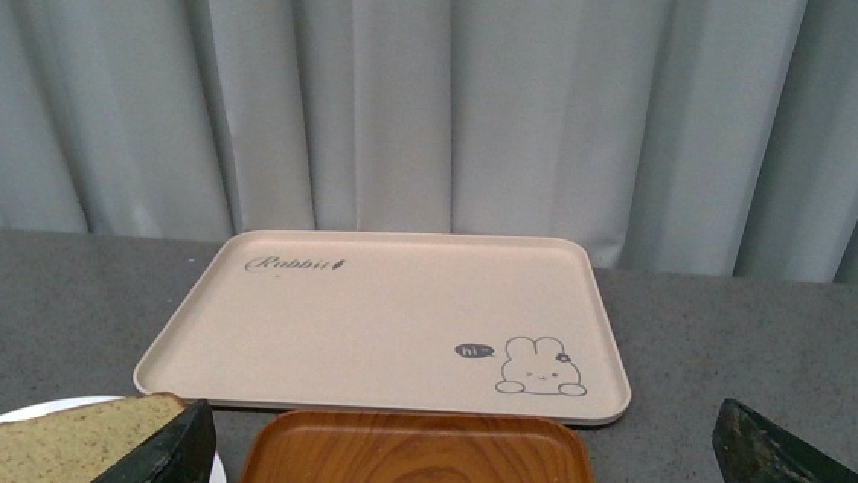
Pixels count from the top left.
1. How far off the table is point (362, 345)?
0.0 inches
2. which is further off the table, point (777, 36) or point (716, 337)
point (777, 36)
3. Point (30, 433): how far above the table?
2.1 inches
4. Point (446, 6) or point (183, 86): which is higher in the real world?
point (446, 6)
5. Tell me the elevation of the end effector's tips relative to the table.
9.7 inches
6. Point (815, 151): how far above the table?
4.8 inches
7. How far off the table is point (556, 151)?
4.5 inches
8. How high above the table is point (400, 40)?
8.6 inches
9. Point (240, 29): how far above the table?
9.0 inches
